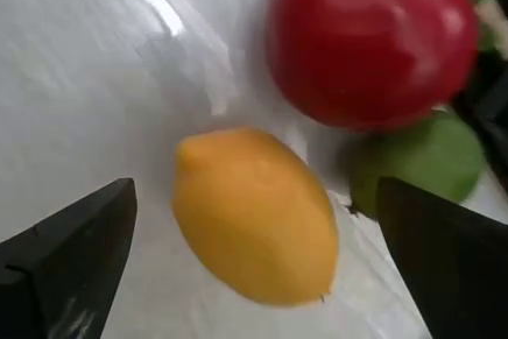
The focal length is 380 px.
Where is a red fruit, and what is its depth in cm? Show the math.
Location: (369, 23)
Endpoints: (267, 25), (477, 25)
Apparent size = 477 - 267 = 210 px
Physical size ≈ 6.7 cm
Depth = focal length * physical size / apparent size = 380 * 6.7 / 210 = 12.1 cm
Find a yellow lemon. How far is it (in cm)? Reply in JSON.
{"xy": [254, 216], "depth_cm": 12.6}
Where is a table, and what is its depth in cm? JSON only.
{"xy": [19, 94], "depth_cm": 15.4}
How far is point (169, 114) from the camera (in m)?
0.166
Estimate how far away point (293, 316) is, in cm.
19.1
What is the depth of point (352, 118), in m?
0.132
